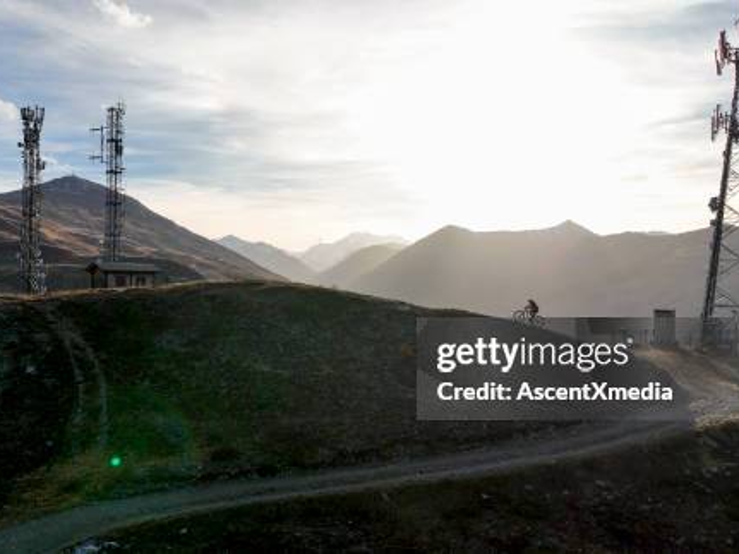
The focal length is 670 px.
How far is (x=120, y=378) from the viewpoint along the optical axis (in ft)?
142

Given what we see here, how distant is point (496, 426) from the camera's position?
41371 mm

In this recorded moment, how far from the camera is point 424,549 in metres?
28.0

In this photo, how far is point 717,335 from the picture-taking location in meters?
73.7

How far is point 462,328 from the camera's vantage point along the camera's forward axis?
182 ft

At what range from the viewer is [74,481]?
3201 centimetres

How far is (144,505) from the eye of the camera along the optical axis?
30.0 meters

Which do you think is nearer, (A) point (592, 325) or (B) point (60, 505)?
(B) point (60, 505)

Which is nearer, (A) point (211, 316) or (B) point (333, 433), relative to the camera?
(B) point (333, 433)

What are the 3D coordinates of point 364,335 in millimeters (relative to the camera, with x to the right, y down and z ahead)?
(-458, 4555, 52099)

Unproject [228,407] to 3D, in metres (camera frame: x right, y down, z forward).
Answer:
(-8.76, 8.11, 40.98)

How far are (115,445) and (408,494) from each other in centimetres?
1634

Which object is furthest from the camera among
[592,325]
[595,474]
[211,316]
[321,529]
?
[592,325]

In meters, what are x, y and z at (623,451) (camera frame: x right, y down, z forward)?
(13.63, 9.45, 37.13)

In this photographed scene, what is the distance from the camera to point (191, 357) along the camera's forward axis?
4659 centimetres

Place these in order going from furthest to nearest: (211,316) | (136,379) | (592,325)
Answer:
(592,325)
(211,316)
(136,379)

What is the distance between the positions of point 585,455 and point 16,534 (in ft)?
91.6

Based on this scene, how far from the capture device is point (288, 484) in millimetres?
32577

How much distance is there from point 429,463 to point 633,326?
51.6 metres

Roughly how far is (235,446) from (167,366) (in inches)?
454

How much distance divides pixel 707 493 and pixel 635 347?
31.6m

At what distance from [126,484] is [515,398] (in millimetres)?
25931

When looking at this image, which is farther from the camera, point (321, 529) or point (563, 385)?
point (563, 385)
